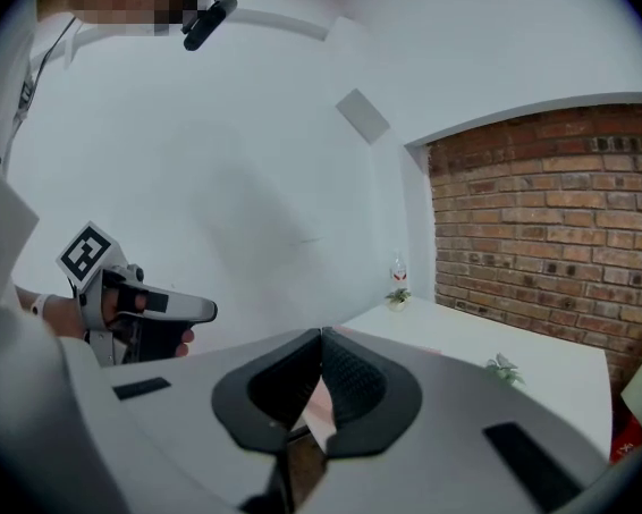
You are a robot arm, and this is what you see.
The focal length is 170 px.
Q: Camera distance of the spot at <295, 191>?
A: 585 mm.
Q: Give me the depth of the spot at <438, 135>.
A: 508 mm.
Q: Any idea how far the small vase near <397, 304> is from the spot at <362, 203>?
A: 443 mm.
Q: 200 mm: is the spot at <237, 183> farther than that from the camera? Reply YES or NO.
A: YES.
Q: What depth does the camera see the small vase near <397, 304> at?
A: 608 mm.
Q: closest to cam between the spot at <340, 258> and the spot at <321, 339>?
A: The spot at <321, 339>.
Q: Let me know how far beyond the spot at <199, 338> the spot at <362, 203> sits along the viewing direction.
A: 242 mm.
